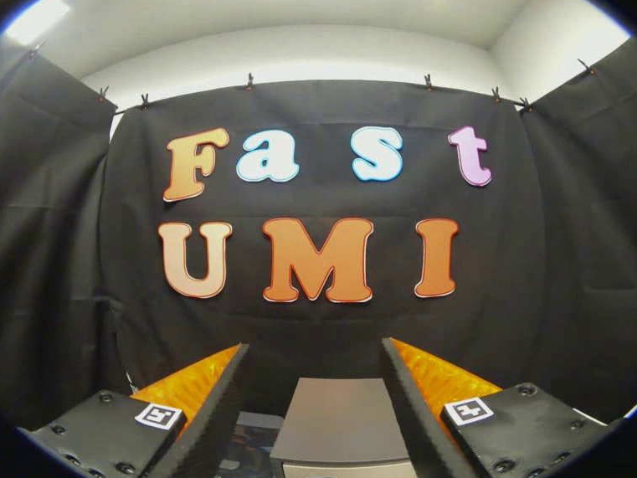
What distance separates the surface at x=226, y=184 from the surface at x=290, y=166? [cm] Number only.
26.3
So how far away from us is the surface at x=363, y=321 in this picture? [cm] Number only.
87.3
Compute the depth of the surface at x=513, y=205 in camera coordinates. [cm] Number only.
90.9
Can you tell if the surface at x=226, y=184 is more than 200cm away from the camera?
No
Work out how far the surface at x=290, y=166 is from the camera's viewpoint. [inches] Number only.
39.3
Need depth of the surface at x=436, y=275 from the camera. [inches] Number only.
34.7
